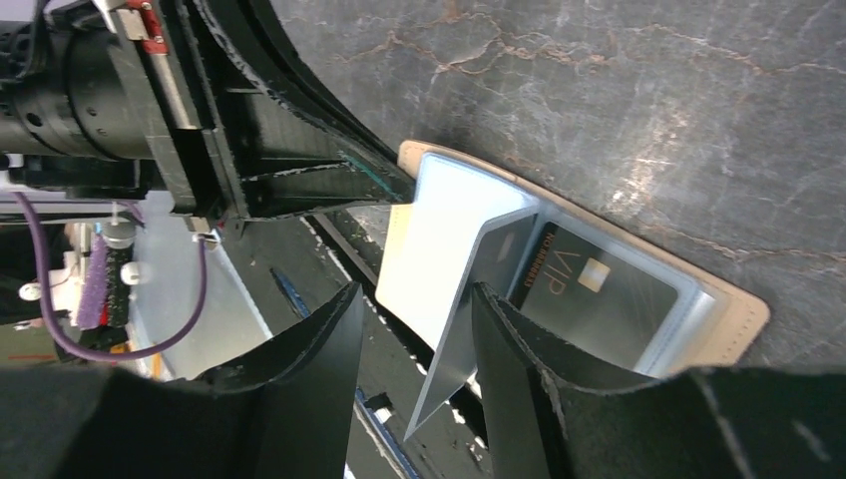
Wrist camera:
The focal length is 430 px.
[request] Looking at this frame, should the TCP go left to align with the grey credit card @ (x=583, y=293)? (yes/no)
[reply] no
